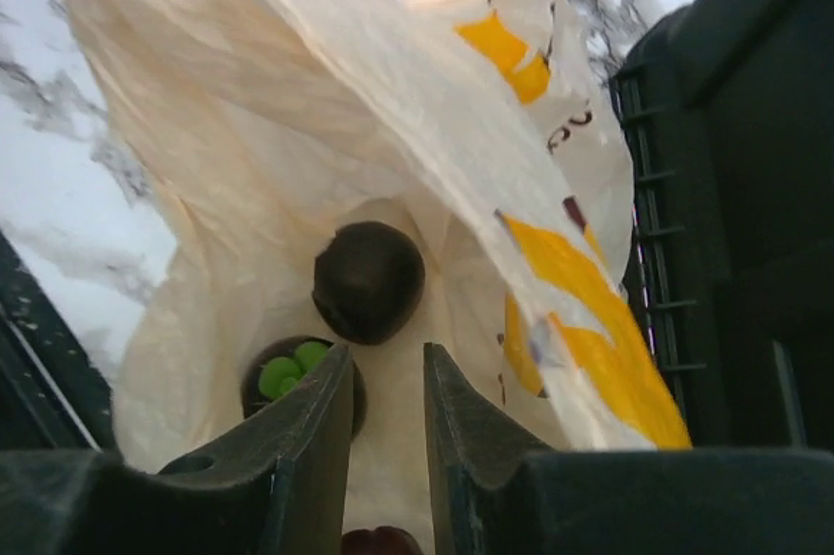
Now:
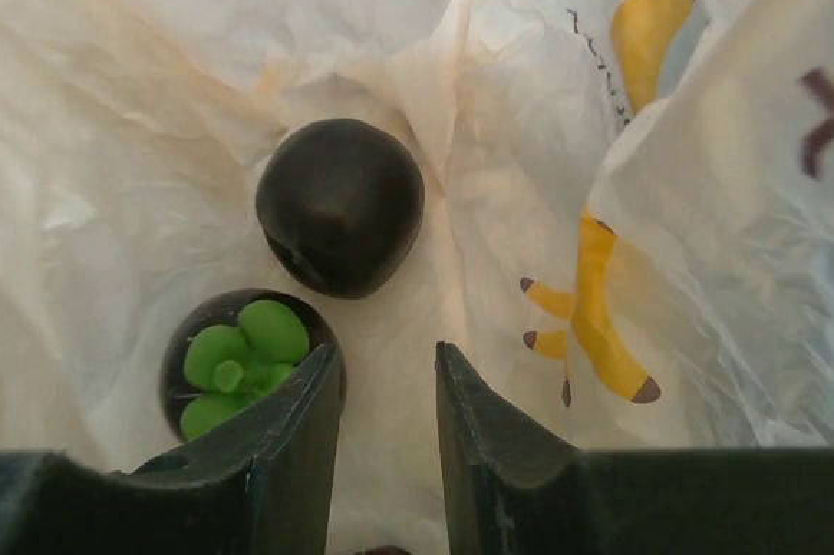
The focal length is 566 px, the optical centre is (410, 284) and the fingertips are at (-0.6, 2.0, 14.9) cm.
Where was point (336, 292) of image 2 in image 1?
[361, 339]
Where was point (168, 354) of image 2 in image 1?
[248, 375]
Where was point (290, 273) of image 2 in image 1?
[330, 327]
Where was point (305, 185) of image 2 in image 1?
[341, 265]
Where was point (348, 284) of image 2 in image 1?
[369, 333]
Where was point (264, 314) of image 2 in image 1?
[311, 351]
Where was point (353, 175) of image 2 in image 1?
[374, 258]
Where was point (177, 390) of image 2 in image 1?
[252, 399]
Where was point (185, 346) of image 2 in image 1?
[259, 370]
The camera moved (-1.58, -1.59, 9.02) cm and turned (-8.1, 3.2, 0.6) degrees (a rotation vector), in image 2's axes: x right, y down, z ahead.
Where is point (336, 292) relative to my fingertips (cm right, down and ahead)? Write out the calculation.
Match in image 1: (361, 339)
Lens distortion: small
Without the rotation = (361, 339) rotated by (8.1, -3.2, -0.6) degrees = (329, 260)
Shift in y = 260 - 292 = -32 px
Pixels from centre = 260 - 284 = -24 px
Depth = (focal length · move down - pixels from centre · move ahead) / shift = (566 · (-1.59) - (-24) · 9.02) / (-32) = (-899.94 - (-216.48)) / (-32) = -683.46 / (-32) = 21.4 cm
Right of the camera = (x - centre x) · depth / focal length = (336 - 410) · 21.4 / 566 = -2.8 cm
Down from the camera = (y - centre y) · depth / focal length = (292 - 284) · 21.4 / 566 = 0.3 cm
From the fingertips = (right, down, depth) - fingertips = (-2.8, 0.3, 21.4) - (-0.6, 2.0, 14.9) = (-2.2, -1.7, 6.5) cm
Between the fingers? no
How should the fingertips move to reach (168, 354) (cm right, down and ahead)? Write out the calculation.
Match in image 1: (248, 375)
Lens distortion: small
Without the rotation = (248, 375) rotated by (8.1, -3.2, -0.6) degrees = (216, 297)
Shift in y = 297 - 354 = -57 px
Pixels from centre = 297 - 284 = 13 px
Depth = (focal length · move down - pixels from centre · move ahead) / shift = (566 · (-1.59) - 13 · 9.02) / (-57) = (-899.94 - 117.26) / (-57) = -1017.2 / (-57) = 17.8 cm
Right of the camera = (x - centre x) · depth / focal length = (168 - 410) · 17.8 / 566 = -7.6 cm
Down from the camera = (y - centre y) · depth / focal length = (354 - 284) · 17.8 / 566 = 2.2 cm
From the fingertips = (right, down, depth) - fingertips = (-7.6, 2.2, 17.8) - (-0.6, 2.0, 14.9) = (-7.0, 0.2, 2.9) cm
Between the fingers? no
